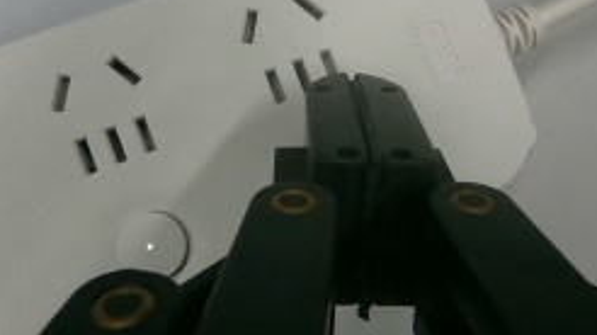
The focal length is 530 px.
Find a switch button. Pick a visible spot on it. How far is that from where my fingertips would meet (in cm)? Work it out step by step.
Where the fingertips would meet: pixel (360, 152), depth ≈ 11.2 cm
Switch button: pixel (151, 243), depth ≈ 10.9 cm
Forward = object depth − fingertip depth = 10.9 − 11.2 = -0.3 cm
Right of the fingertips ≈ -4.3 cm
Down from the fingertips ≈ 1.9 cm
Straight-line distance = √(forward² + right² + down²) = √((-0.3)² + (-4.3)² + 1.9²) = 4.7 cm
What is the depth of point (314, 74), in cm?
11.6
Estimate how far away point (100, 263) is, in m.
0.108
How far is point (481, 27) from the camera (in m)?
0.121
